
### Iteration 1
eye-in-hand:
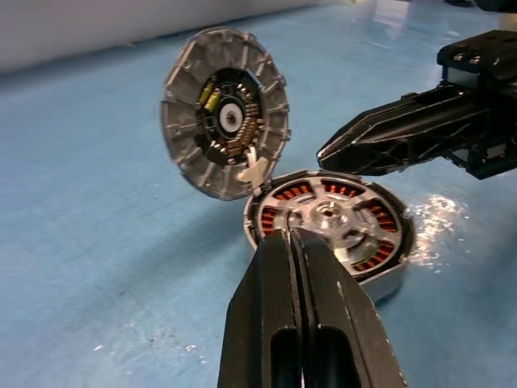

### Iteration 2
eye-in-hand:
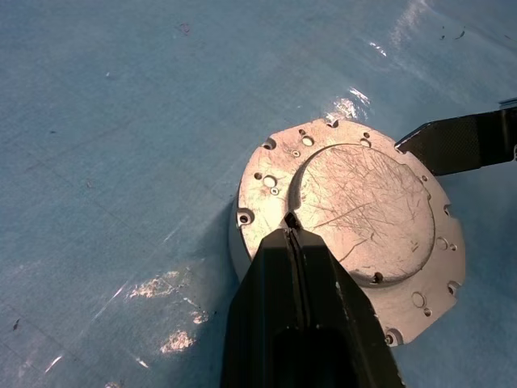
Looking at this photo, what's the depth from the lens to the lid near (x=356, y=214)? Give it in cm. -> Approx. 11.1 cm
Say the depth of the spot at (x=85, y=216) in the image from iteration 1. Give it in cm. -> Approx. 21.8 cm
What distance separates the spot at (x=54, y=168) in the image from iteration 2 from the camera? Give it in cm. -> Approx. 13.3 cm
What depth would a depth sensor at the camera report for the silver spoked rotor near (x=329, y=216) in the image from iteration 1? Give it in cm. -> Approx. 17.8 cm
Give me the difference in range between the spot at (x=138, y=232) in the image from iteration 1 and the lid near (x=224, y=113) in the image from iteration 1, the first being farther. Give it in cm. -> Approx. 4.1 cm
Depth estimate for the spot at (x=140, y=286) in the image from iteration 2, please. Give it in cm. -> Approx. 12.4 cm
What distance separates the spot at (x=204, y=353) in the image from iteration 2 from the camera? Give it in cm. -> Approx. 12.1 cm
